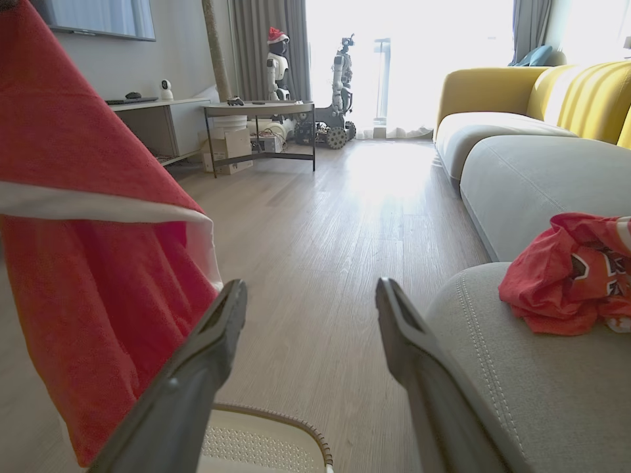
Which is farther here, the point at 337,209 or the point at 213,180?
the point at 213,180

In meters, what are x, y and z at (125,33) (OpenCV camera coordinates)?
(-1.249, -1.333, 2.088)

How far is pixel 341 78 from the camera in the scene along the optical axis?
3.241 m

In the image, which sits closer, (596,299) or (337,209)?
(596,299)

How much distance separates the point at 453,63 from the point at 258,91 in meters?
2.106

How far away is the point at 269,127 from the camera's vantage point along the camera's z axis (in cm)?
322.2

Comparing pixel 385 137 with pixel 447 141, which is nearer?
pixel 447 141

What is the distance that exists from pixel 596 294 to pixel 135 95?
8.438ft

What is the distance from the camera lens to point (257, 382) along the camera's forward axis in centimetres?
73.2

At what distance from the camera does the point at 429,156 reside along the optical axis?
2.896 m

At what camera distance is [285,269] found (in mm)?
1188

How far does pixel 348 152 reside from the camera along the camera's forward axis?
315.6 centimetres

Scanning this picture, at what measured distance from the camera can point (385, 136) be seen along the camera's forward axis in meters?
3.912

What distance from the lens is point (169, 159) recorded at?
2188 mm

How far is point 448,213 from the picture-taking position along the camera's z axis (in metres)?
1.639

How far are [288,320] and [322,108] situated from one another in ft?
9.740

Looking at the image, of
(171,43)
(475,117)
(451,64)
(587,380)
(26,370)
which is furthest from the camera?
(451,64)

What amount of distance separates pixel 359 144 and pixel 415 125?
76.3cm

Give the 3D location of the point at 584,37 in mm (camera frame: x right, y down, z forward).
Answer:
(1988, -1475, 2386)

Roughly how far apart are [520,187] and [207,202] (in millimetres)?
1566

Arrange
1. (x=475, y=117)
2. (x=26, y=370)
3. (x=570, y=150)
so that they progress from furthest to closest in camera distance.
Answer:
1. (x=475, y=117)
2. (x=570, y=150)
3. (x=26, y=370)

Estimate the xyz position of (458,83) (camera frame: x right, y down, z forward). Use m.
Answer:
(1.142, -1.222, 2.634)

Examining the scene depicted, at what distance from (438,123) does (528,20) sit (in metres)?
1.536
